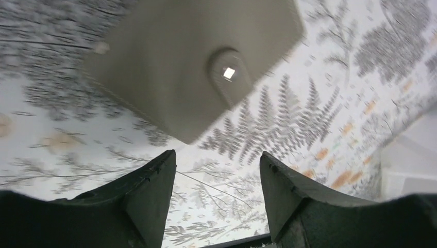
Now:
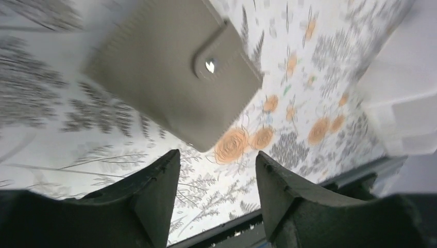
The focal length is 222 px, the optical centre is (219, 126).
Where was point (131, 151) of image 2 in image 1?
[226, 170]
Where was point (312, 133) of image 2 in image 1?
[336, 180]
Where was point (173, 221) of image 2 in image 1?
[219, 228]
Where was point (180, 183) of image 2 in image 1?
[239, 199]
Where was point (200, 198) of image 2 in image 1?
[245, 214]
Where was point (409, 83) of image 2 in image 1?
[427, 165]
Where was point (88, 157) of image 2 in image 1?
[201, 168]
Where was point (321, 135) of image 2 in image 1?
[341, 183]
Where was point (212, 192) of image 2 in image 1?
[254, 211]
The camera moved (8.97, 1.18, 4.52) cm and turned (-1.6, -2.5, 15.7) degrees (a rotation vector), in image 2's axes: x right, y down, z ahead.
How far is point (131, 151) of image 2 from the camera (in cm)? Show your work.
In image 1: (226, 170)
Lens distortion: small
Without the rotation = (226, 170) rotated by (1.6, 2.5, -15.7) degrees = (246, 159)
Parallax in x = 246 − 131 = 115 px
Pixels from centre = 246 − 219 = 27 px
Depth = (focal length × move right − pixels from centre × move ahead) ÷ parallax = (222 × 8.97 − 27 × 4.52) ÷ 115 = (1991.34 − 122.04) ÷ 115 = 1869.3 ÷ 115 = 16.3 cm
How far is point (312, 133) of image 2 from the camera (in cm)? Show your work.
In image 1: (336, 180)
Lens distortion: small
Without the rotation = (336, 180) rotated by (1.6, 2.5, -15.7) degrees = (358, 139)
Parallax in x = 358 − 312 = 46 px
Pixels from centre = 358 − 219 = 139 px
Depth = (focal length × move right − pixels from centre × move ahead) ÷ parallax = (222 × 8.97 − 139 × 4.52) ÷ 46 = (1991.34 − 628.28) ÷ 46 = 1363.06 ÷ 46 = 29.6 cm
